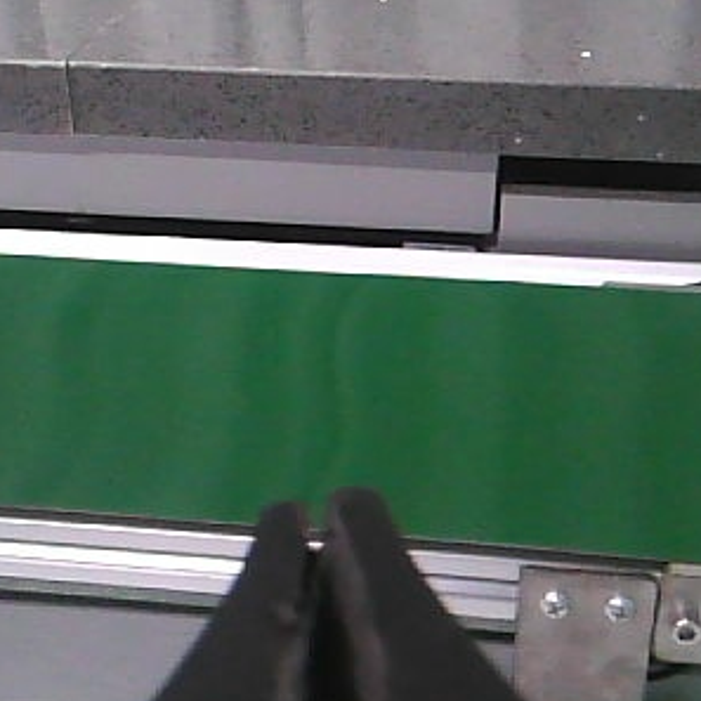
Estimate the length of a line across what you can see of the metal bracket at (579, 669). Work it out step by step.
Physical size: about 3.3 cm
Edge pixels: (514, 661), (645, 677)
Apparent size = sqrt((645 - 514)^2 + (677 - 661)^2) = 132 px
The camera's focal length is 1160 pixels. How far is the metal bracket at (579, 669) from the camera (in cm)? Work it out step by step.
Distance = focal length * physical size / apparent size = 1160 * 3.3 / 132 = 29.0 cm
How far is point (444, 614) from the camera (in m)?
0.089
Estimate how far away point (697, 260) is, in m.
0.605
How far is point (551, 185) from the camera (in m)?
0.610
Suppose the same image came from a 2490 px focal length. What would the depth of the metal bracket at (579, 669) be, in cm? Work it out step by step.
Distance = focal length * physical size / apparent size = 2490 * 3.3 / 132 = 62.2 cm
